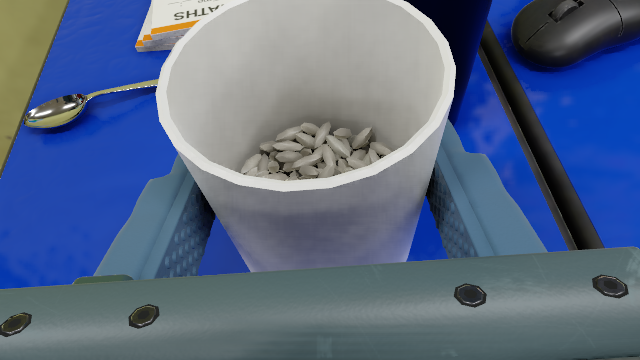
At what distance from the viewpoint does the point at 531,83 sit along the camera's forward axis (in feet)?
1.022

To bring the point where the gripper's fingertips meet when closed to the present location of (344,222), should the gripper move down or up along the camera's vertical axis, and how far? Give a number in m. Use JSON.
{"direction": "down", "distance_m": 0.021}

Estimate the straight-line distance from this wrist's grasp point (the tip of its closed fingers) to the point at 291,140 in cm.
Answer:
1.4

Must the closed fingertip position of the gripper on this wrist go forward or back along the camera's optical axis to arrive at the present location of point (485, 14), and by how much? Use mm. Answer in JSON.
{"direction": "forward", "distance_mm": 63}

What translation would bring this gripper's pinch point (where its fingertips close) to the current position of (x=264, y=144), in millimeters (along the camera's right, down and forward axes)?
(-19, -2, 4)

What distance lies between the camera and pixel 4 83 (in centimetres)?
84.4

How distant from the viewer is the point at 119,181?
0.973 ft

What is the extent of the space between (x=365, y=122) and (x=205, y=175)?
0.083m

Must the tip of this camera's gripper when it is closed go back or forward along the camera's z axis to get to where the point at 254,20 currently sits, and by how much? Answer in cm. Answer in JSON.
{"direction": "back", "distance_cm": 2.8}

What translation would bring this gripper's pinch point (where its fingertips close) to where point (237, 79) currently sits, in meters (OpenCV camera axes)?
(-0.025, -0.020, -0.019)

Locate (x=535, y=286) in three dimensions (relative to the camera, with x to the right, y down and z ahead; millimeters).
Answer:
(33, 16, 70)

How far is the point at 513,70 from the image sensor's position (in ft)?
1.052

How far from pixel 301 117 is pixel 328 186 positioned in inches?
3.30

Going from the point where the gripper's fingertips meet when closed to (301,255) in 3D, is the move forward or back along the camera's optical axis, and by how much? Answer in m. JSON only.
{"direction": "back", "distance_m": 0.045}

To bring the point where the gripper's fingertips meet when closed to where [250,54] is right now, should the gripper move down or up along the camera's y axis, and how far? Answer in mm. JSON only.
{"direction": "up", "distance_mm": 27}

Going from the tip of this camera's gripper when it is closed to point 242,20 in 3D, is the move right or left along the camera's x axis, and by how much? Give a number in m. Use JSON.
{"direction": "left", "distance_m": 0.022}

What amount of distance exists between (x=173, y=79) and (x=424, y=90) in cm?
6.7

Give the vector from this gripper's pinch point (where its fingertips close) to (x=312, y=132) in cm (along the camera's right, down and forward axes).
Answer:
(-0.2, -0.6, 0.7)

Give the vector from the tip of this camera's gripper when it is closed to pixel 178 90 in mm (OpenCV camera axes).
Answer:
(-36, -12, -44)

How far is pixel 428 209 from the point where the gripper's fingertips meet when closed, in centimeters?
12.0
